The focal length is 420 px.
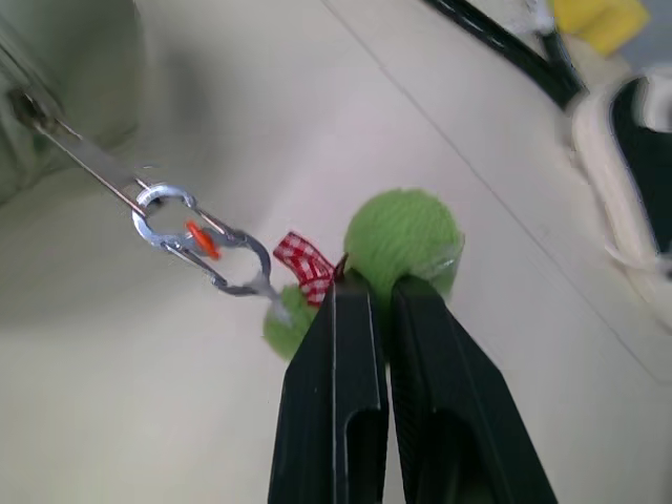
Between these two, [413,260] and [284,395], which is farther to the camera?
[413,260]

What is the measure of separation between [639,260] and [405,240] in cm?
39.1

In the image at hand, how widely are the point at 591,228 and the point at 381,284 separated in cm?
39.5

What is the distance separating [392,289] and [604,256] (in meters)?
0.404

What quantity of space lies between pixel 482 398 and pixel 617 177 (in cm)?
39.5

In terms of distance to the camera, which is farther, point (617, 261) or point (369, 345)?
point (617, 261)

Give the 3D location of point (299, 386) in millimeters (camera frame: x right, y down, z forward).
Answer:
(-5, 21, 64)

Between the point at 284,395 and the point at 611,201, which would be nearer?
the point at 284,395

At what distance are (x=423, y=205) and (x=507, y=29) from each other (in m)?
0.434

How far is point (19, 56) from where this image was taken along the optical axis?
118 millimetres

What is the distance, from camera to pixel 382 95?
32.0 cm

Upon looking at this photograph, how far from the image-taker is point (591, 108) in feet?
1.216

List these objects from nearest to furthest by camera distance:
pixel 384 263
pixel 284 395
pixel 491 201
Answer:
pixel 284 395 < pixel 384 263 < pixel 491 201

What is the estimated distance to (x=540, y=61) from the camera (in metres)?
0.417

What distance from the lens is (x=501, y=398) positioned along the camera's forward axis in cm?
6.3

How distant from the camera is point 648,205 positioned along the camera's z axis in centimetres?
35.7

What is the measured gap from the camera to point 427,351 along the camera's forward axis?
0.067 m

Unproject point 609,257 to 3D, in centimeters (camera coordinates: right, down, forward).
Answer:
(27.0, 0.5, 39.8)

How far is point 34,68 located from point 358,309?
0.403 ft

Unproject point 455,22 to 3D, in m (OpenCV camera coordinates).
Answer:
(0.118, -0.216, 0.388)

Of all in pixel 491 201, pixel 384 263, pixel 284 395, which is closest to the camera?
pixel 284 395

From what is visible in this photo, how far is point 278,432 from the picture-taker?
0.060 metres

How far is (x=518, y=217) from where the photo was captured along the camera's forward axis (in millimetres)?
354
